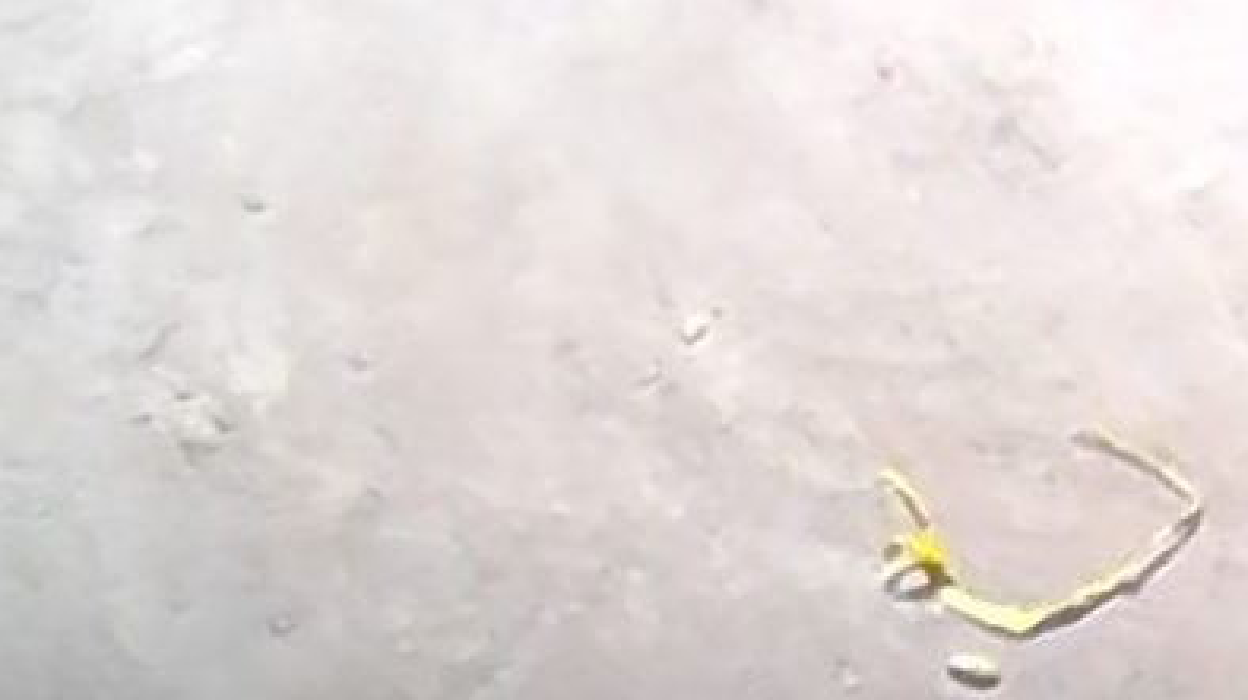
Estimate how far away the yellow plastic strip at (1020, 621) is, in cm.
175.3
